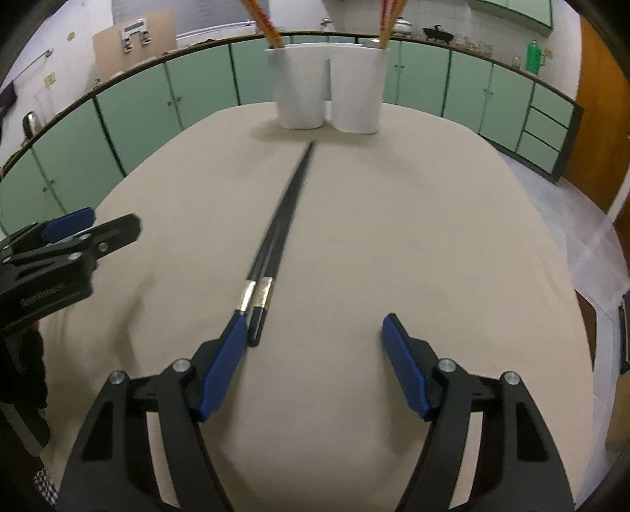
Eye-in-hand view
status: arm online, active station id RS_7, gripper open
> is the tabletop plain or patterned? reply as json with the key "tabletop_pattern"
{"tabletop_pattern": "plain"}
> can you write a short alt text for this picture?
a robot gripper's view of two dark sticks lying on a table in a kitchen with green cabinets.
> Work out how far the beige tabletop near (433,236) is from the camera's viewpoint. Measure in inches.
6.4
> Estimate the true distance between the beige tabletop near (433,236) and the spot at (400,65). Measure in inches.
89.9
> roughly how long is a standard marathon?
about 42 kilometres
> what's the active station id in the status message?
it's RS_7
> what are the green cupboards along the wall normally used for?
they're normally used for storing kitchen things like dishes, pans and food.
